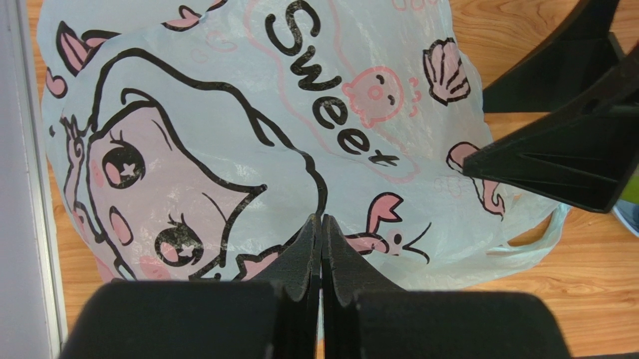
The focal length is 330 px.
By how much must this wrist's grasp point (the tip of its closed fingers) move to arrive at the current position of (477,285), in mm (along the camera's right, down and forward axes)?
(162, 89, 190)

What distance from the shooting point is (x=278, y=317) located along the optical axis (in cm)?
3.5

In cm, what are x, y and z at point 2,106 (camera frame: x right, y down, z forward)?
(-32.5, -7.7, 32.5)

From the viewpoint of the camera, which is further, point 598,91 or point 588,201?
point 588,201

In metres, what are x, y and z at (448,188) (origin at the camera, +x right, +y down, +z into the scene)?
(0.093, 0.004, 0.242)

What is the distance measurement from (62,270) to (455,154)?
40.1 cm

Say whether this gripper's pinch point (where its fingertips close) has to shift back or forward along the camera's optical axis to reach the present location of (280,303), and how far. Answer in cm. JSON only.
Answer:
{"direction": "back", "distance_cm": 11.4}

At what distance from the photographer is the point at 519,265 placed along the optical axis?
0.34 meters

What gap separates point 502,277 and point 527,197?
0.294ft

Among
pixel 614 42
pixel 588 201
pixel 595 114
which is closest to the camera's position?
pixel 595 114

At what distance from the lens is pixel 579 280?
0.34m

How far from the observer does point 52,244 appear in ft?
1.10

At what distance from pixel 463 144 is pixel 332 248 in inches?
7.21

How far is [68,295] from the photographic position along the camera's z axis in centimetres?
33.7

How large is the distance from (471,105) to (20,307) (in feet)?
1.54

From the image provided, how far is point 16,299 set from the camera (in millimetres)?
327

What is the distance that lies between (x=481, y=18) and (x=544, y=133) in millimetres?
211

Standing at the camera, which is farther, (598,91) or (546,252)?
(546,252)

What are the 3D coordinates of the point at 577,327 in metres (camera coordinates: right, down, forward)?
(0.274, 0.156, 0.346)

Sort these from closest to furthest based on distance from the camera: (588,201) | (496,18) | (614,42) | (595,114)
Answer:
(595,114) < (588,201) < (614,42) < (496,18)

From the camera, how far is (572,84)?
0.23m

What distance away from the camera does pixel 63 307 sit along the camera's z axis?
0.34 meters

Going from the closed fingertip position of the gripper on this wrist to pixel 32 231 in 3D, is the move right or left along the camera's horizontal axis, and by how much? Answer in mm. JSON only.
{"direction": "left", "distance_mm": 305}

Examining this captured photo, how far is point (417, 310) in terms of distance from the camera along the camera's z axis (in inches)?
1.29

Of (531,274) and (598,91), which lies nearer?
(598,91)

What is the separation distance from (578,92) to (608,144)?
0.09m

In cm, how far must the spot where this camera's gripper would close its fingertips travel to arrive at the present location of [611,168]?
15.5
